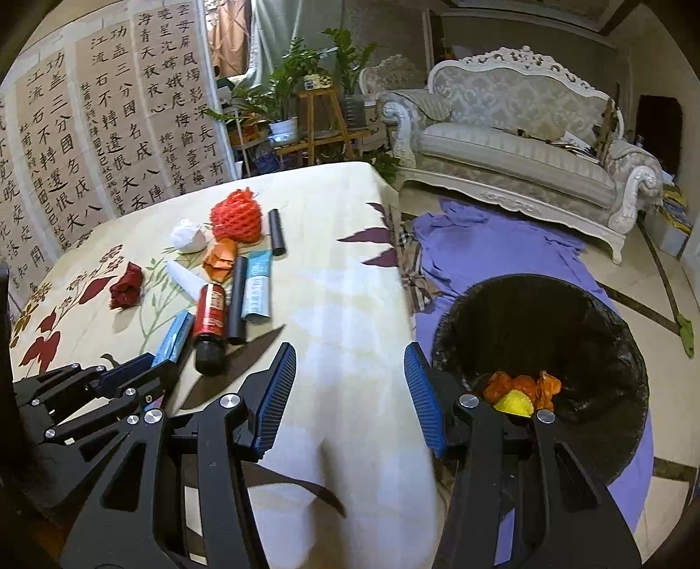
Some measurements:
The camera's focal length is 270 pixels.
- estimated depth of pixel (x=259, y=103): 115.6 centimetres
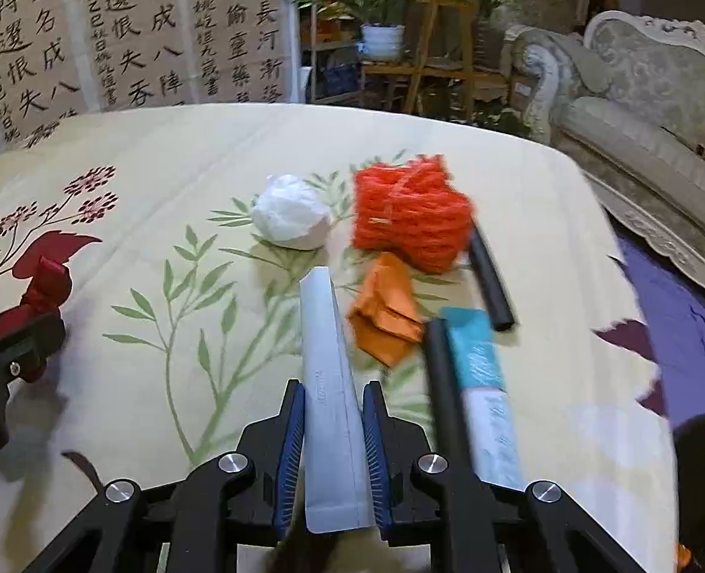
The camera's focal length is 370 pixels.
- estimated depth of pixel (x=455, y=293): 18.9 centimetres
